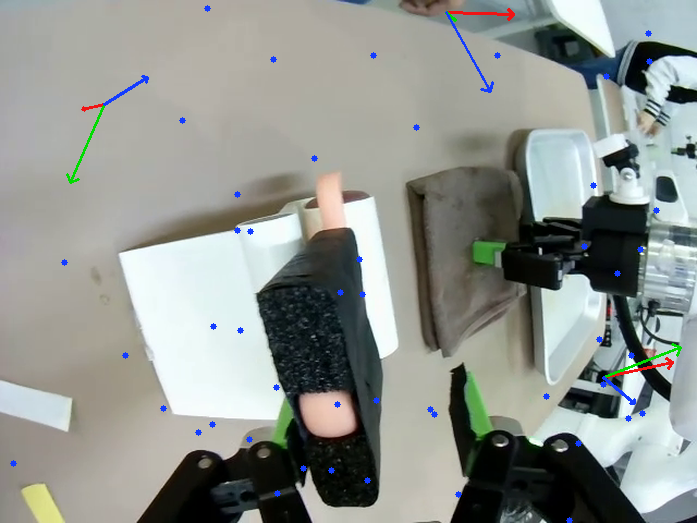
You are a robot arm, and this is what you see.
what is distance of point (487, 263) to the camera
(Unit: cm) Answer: 35.9
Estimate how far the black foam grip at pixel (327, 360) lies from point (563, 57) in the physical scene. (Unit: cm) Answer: 331.4
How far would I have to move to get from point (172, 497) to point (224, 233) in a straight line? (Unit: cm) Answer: 11.9
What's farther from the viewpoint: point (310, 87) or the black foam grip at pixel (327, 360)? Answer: point (310, 87)
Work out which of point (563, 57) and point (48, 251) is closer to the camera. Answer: point (48, 251)
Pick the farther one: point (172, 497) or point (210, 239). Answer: point (210, 239)
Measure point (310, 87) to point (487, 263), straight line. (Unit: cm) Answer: 22.2
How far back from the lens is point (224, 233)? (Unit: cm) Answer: 16.9
